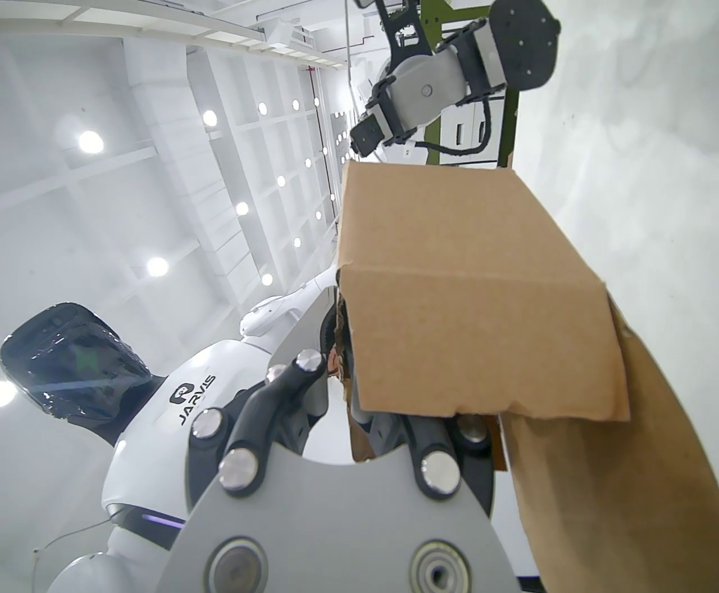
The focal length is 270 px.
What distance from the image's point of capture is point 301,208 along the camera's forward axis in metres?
6.53

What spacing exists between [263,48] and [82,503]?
7.14 metres

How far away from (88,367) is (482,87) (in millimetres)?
640

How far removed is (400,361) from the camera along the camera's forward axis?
66 mm

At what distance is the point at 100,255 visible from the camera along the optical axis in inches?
128.34

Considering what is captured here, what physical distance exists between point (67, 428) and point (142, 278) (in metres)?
2.03

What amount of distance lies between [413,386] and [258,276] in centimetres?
562.0

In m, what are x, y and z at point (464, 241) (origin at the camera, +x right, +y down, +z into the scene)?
(0.036, -0.013, 0.084)

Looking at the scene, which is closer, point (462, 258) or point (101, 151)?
point (462, 258)

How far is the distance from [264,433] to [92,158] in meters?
4.79

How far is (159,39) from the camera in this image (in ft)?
10.52

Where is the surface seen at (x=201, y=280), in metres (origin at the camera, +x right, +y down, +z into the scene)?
(-2.531, -0.017, 4.478)

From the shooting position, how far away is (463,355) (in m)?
0.07

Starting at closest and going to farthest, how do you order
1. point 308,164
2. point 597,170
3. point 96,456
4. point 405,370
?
point 405,370
point 597,170
point 96,456
point 308,164

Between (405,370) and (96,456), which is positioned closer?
(405,370)

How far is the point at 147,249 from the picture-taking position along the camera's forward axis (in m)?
3.78

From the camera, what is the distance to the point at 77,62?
111.95 inches

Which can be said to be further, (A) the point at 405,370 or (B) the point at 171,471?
(B) the point at 171,471

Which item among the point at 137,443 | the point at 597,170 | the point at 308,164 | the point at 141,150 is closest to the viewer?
the point at 597,170

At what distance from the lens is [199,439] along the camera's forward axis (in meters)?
0.07

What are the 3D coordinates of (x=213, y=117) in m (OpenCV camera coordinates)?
(-2.327, -2.769, 4.369)

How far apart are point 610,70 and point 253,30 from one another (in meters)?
5.61

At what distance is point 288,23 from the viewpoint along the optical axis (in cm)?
405.9
